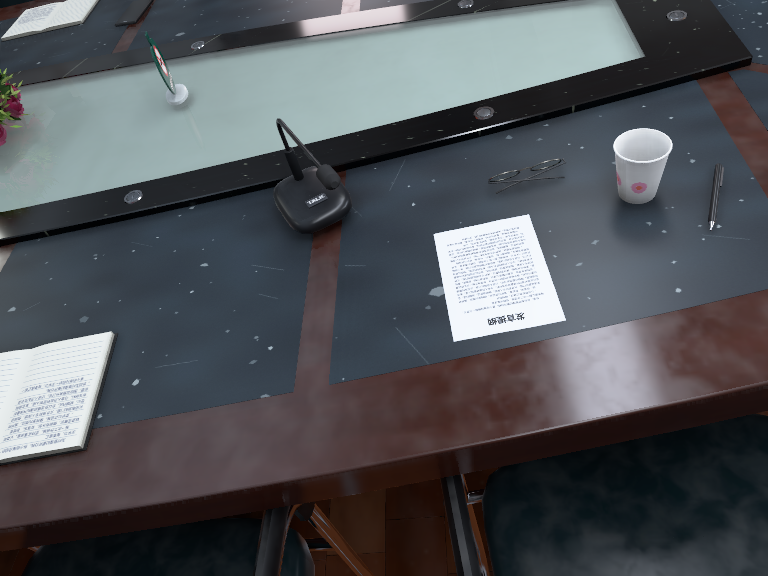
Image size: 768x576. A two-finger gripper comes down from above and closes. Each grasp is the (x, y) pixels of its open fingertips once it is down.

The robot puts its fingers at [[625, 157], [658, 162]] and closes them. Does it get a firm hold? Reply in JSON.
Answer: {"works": false, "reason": "too_narrow"}

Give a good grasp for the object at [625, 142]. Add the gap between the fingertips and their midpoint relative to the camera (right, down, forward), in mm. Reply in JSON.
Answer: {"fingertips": [[607, 161], [674, 163]], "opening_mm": 90, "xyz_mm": [367, -180, 884]}

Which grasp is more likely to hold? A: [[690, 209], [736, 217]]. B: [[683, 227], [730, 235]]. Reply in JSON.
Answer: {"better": "A", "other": "off_balance"}

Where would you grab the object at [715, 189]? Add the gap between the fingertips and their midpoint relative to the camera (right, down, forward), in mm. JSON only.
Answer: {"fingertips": [[701, 197], [727, 199]], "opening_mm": 34, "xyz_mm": [472, -128, 884]}

